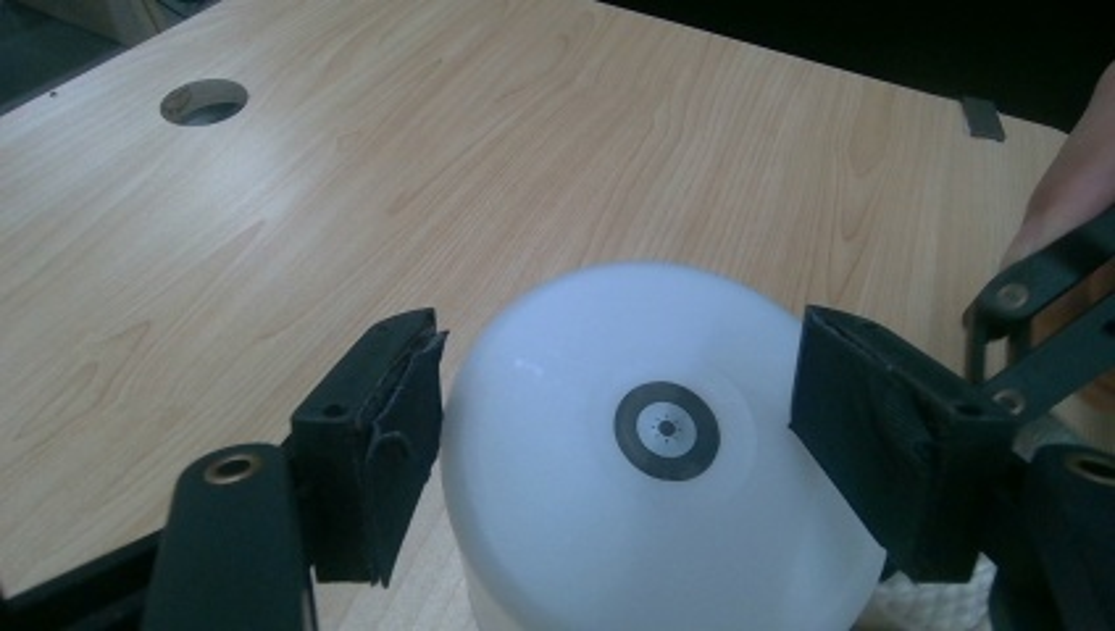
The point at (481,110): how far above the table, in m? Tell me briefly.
Relative to the table, the height of the point at (481,110) is 0.000 m.
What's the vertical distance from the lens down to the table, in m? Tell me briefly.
The camera is 0.213 m above the table.
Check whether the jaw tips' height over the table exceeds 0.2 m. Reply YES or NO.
NO
